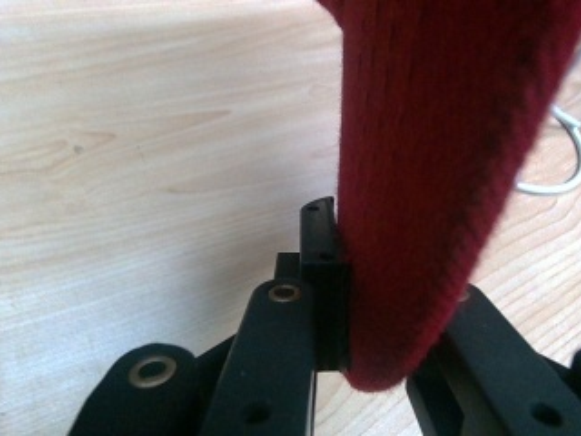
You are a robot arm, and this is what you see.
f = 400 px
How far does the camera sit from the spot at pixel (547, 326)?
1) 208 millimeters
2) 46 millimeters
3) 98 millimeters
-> 1)
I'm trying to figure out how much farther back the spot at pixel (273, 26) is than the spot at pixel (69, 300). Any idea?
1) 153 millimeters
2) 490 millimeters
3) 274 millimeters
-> 1)
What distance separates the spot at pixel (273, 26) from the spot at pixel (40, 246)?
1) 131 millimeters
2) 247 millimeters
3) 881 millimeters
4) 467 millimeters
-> 2)
